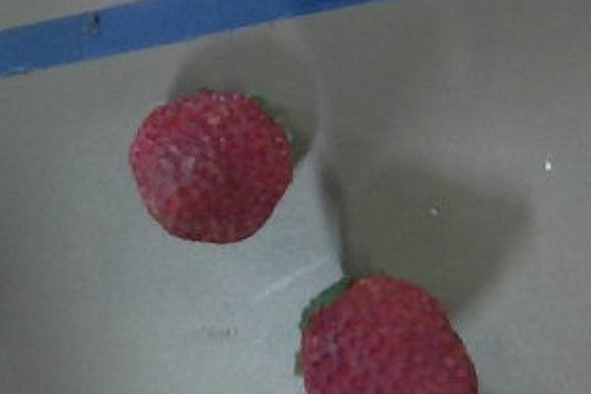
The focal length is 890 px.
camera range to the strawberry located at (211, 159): 6.4 in
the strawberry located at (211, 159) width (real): 1.2 in
